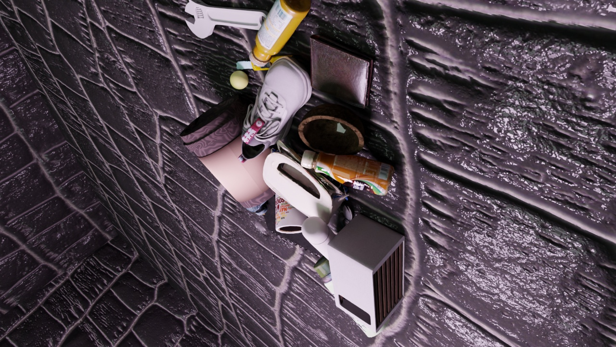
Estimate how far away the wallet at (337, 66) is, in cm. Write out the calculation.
Edges: (311, 35), (364, 108)
Physical size across the line of sight ≈ 15.2 cm
Apparent size = √((364 − 311)² + (108 − 35)²) = 90 px
Focal length ≈ 440 px
Depth = focal length × physical size / apparent size = 440 × 15.2 / 90 = 74.3 cm
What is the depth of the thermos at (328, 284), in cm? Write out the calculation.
Edges: (317, 261), (376, 335)
Physical size across the line of sight ≈ 24.4 cm
Apparent size = √((376 − 317)² + (335 − 261)²) = 95 px
Depth = focal length × physical size / apparent size = 440 × 24.4 / 95 = 113.0 cm
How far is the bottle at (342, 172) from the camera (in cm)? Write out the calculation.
Edges: (301, 156), (391, 182)
Physical size across the line of sight ≈ 17.1 cm
Apparent size = √((391 − 301)² + (182 − 156)²) = 94 px
Depth = focal length × physical size / apparent size = 440 × 17.1 / 94 = 80.0 cm
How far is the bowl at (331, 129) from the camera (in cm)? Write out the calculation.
Edges: (297, 129), (363, 129)
Physical size across the line of sight ≈ 12.0 cm
Apparent size = 363 − 297 = 66 px
Depth = focal length × physical size / apparent size = 440 × 12.0 / 66 = 80.0 cm
